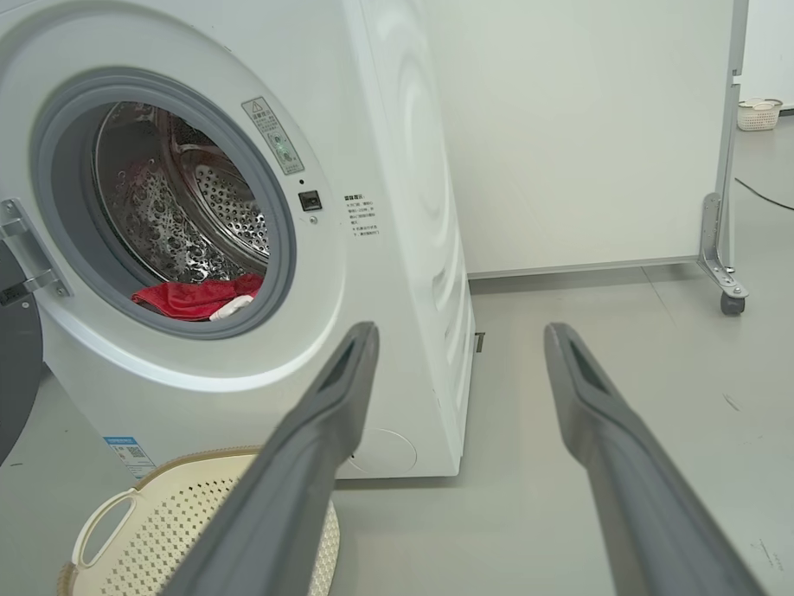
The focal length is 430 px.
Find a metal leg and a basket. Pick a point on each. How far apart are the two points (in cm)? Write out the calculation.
Metal leg: at (719, 272), depth: about 99.1 cm
Basket: at (177, 496), depth: about 62.3 cm
Gap across the image: about 111.3 cm
Depth gap = 99.1 - 62.3 = 36.8 cm
Straight-line distance = sqrt(gap across the image^2 + depth gap^2) = sqrt(111.3^2 + 36.8^2) = 117.2 cm
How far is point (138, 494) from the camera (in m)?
0.58
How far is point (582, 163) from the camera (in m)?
0.96
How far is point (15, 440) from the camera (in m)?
0.52
